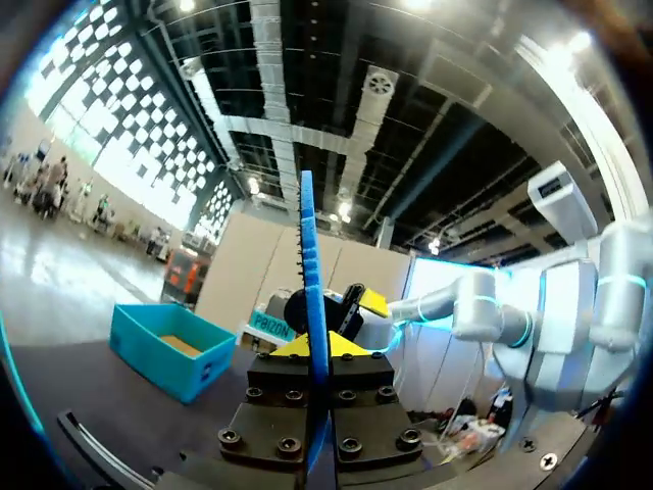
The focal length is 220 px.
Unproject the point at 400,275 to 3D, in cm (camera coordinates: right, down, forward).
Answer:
(81.4, 26.8, 221.1)

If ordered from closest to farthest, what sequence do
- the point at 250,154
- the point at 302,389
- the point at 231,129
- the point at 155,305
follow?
the point at 302,389 < the point at 155,305 < the point at 231,129 < the point at 250,154

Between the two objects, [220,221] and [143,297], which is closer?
[143,297]

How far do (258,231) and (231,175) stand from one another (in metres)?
6.580

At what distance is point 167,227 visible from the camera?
5847mm

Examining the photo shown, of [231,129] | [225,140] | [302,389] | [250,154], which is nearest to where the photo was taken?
[302,389]

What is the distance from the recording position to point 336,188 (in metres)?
6.834

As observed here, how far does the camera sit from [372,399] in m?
0.065

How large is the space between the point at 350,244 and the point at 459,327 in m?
2.062

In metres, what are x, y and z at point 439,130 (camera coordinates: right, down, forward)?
(2.463, -2.580, 3.640)

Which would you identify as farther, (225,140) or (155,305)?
(225,140)

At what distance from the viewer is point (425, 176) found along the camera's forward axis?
16.010 ft

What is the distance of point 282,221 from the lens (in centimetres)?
819.7

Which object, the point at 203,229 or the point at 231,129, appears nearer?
the point at 231,129

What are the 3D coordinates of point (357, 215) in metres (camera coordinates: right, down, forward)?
(1.204, -1.253, 7.765)

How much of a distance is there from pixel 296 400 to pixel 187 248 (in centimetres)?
471.5

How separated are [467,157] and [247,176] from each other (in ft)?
24.113

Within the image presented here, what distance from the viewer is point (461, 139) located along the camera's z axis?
349.9cm

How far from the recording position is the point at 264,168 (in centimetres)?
714.2

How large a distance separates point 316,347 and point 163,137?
7.706m

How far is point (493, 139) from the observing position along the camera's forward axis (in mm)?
3075

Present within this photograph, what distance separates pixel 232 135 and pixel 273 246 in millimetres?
5282

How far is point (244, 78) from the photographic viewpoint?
3.811m
